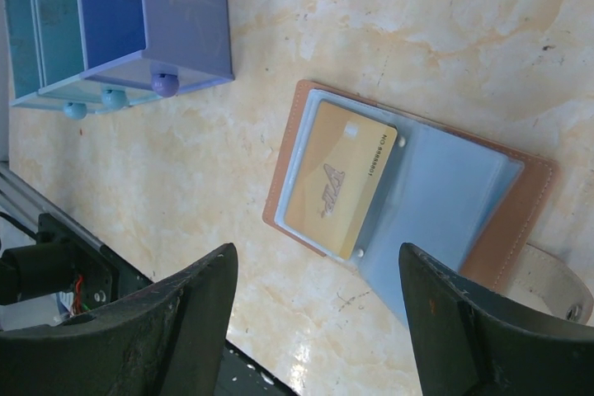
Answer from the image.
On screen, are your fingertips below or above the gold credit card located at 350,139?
Below.
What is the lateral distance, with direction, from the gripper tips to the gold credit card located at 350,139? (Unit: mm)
Right 17 millimetres.
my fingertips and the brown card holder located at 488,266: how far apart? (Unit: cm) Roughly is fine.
10 centimetres.
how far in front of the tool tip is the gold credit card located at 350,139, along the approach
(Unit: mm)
84 millimetres.
